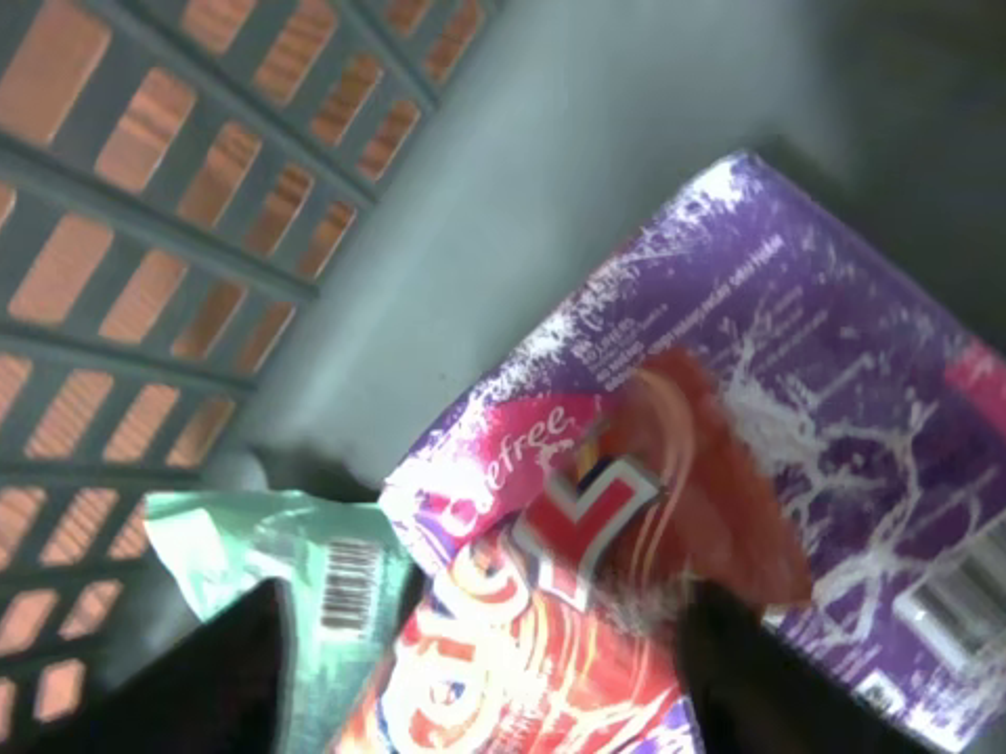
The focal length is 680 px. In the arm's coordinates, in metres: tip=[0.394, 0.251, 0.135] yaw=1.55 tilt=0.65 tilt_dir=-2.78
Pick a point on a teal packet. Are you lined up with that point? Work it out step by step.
Teal packet: pixel (235, 541)
Spot straight below the gripper: (529, 579)
Error right in the image ≈ -0.089 m
Error up in the image ≈ 0.001 m
Image right, in the arm's axes = (cos(yaw), sin(yaw)) = (cos(1.55), sin(1.55)) = (0.021, 1.000)
Image up, in the arm's axes = (-sin(yaw), cos(yaw)) = (-1.000, 0.021)
Move = error right · image right + error up · image up = -0.089 · (0.021, 1.000) + 0.001 · (-1.000, 0.021) = (-0.003, -0.089) m
Target = tip + move = (0.394, 0.251) + (-0.003, -0.089) = (0.391, 0.162) m
Length of the move = √((-0.003)² + (-0.089)²) = 0.089 m
Lined up (within 0.02 m)? 0.089 ≥ 0.02, so no
